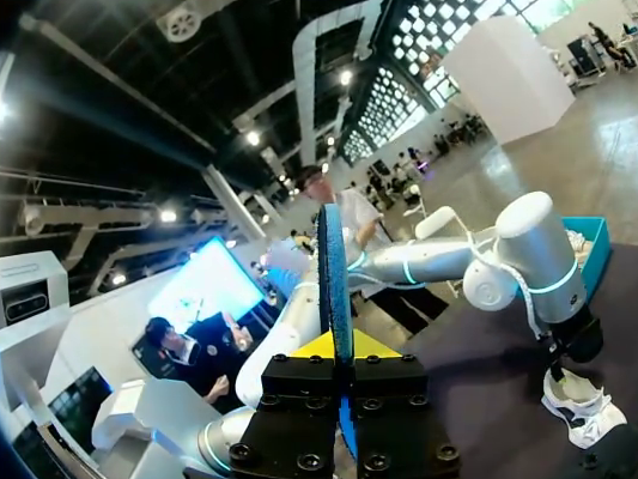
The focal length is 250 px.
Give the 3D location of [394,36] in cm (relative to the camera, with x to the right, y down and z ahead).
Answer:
(199.6, -593.2, 532.5)

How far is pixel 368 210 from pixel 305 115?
569.4 cm

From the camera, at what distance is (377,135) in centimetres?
724.5

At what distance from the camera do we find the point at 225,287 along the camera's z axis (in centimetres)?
198.1

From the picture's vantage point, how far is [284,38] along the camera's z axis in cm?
367.9

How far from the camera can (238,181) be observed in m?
7.13

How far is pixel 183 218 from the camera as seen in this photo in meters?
6.05

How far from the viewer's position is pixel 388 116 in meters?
6.91

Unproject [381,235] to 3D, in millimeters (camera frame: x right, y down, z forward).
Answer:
(420, -28, 1667)

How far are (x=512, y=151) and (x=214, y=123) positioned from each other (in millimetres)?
6428

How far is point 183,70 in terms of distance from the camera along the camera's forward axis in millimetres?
3042

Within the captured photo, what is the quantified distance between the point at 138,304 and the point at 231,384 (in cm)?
232.8

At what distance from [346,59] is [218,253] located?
5.99m

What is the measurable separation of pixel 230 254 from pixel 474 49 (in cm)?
608.1

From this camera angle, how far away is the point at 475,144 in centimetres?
586.5

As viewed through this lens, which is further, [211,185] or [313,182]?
[211,185]

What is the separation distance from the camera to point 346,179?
7.18 metres

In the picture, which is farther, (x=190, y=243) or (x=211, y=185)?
(x=190, y=243)

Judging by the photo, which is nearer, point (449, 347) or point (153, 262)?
point (449, 347)

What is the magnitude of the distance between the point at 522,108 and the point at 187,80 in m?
6.69

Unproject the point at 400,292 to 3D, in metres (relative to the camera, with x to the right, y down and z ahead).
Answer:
(0.574, 0.382, 1.699)

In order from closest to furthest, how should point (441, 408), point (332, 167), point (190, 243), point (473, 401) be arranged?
1. point (473, 401)
2. point (441, 408)
3. point (190, 243)
4. point (332, 167)

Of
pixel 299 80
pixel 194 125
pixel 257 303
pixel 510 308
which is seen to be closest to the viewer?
pixel 510 308
